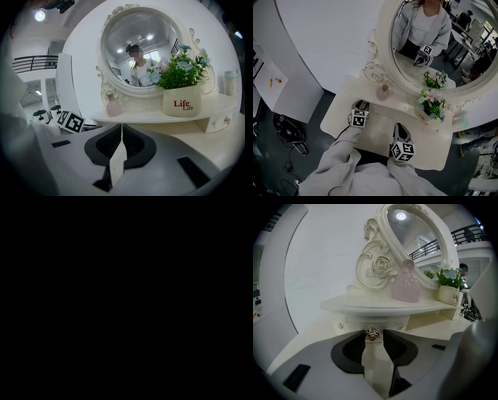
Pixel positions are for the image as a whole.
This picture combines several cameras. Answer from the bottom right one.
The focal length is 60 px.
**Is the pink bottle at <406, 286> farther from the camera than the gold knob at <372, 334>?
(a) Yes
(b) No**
(a) Yes

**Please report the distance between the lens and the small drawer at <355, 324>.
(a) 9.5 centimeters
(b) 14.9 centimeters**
(a) 9.5 centimeters

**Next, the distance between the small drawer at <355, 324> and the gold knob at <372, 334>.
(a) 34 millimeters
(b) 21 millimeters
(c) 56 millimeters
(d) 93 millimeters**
(a) 34 millimeters

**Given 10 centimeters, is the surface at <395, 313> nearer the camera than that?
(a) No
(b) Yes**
(b) Yes

